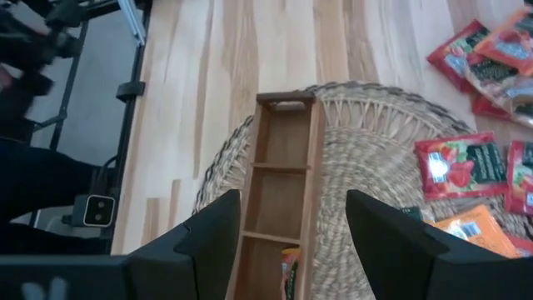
> Would lifting the red sachet at (460,159) straight up in the picture leave it on the right side of the image?
yes
> Which side of the image centre has room free of the red sachet at (460,159), left or right?
left
> If this image were projected onto a see-through screen, is the orange sachet at (472,225) on the left or right for viewers on the projector's side?
right
> To keep clear of the orange sachet at (472,225), which way should the gripper head, right or left, from the camera's view?
left
